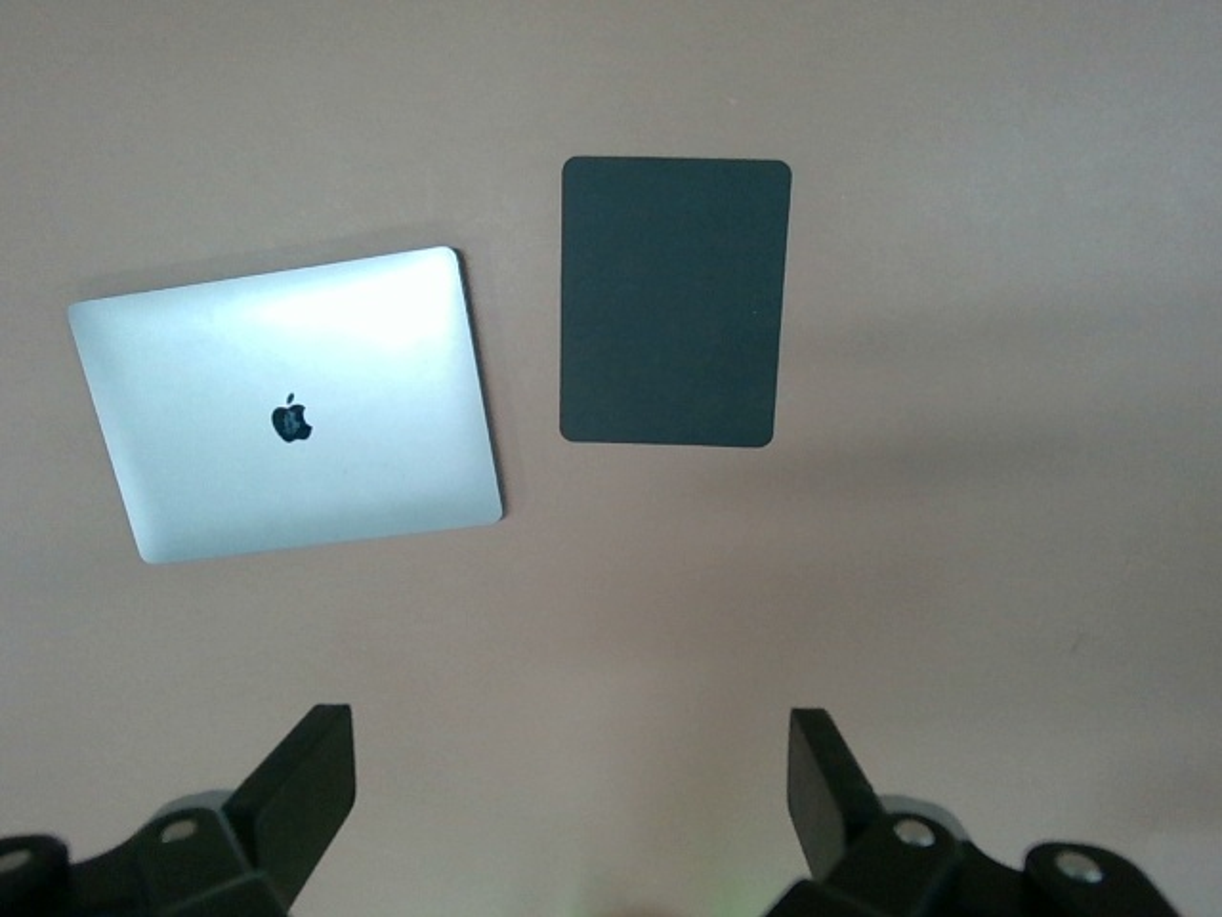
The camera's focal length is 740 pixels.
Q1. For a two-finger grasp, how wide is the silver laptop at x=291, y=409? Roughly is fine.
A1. 21cm

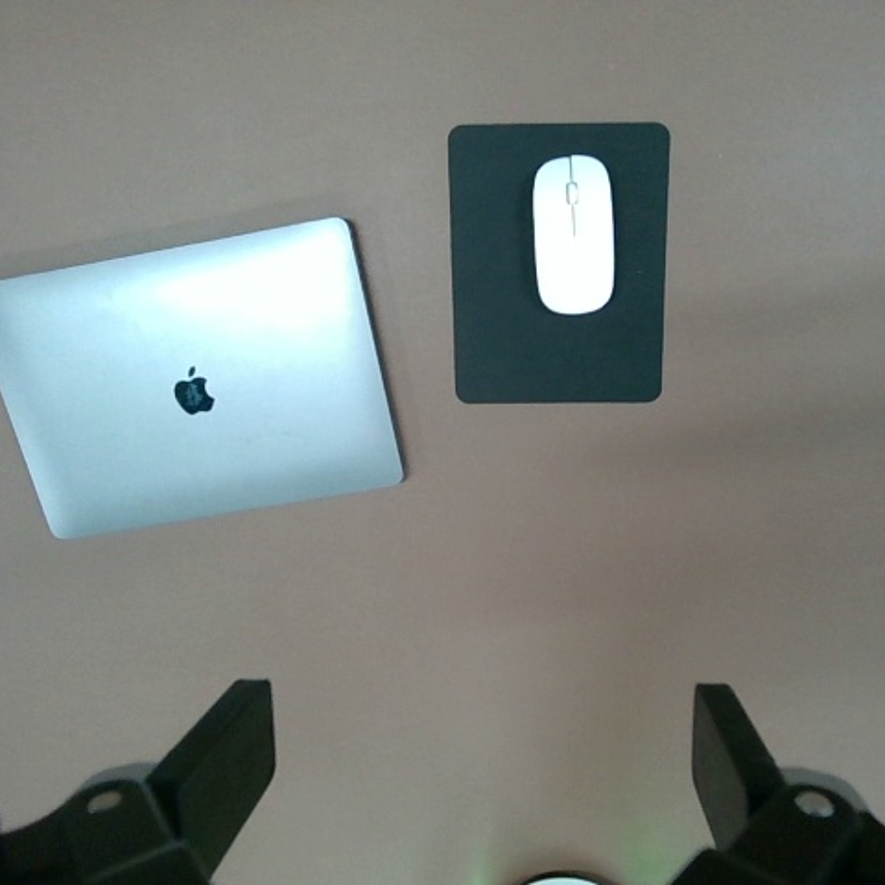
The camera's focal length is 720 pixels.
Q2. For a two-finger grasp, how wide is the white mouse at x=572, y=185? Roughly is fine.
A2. 6cm

